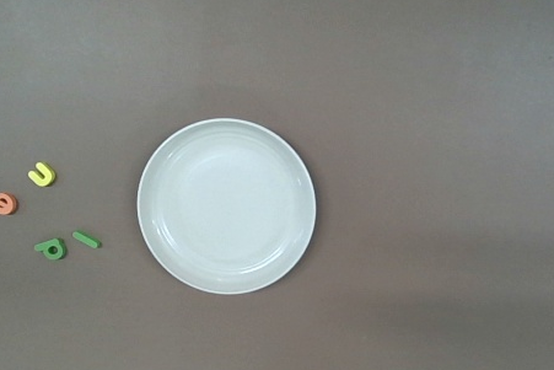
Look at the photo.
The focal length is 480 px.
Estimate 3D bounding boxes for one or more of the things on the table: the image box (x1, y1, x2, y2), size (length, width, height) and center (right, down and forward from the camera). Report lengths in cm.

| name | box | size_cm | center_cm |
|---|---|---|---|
| white plate | [138, 118, 316, 294] | [19.3, 19.3, 1.9] | [-5.7, 2.6, 54.2] |

